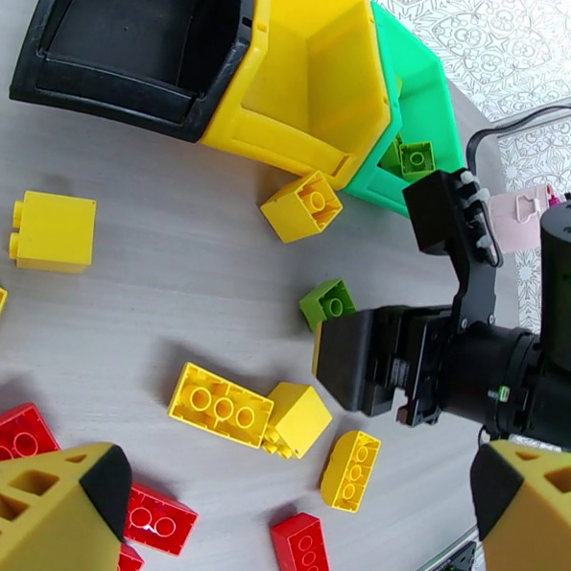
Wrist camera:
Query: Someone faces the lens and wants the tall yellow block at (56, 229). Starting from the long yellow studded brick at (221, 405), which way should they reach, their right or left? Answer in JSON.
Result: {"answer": "right"}
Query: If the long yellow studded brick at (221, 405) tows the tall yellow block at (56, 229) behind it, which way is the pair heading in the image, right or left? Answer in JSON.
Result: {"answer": "right"}
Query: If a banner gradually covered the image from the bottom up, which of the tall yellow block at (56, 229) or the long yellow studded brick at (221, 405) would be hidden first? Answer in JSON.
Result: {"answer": "the long yellow studded brick"}
